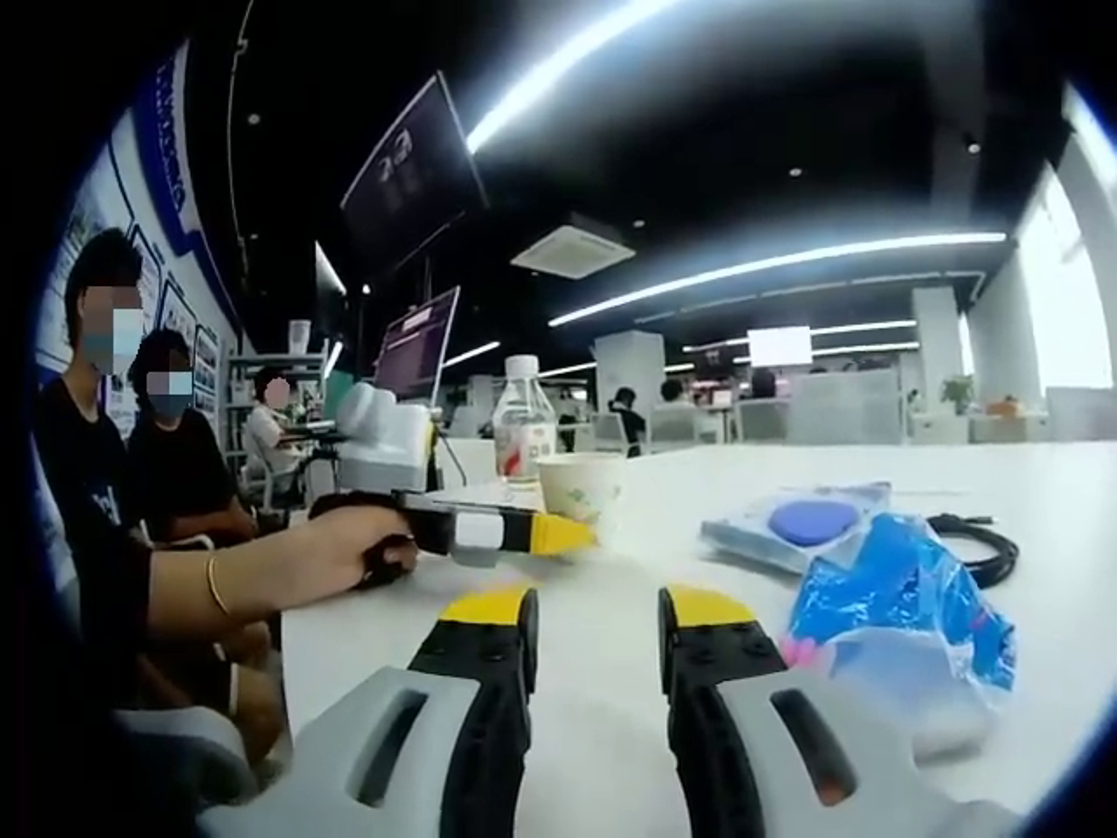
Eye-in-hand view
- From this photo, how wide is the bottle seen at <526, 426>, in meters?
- 0.059 m.
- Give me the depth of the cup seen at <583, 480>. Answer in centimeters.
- 26.9 cm.
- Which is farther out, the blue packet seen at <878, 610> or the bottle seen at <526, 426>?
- The bottle.
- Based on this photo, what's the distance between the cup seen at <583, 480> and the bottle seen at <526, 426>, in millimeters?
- 89 mm.
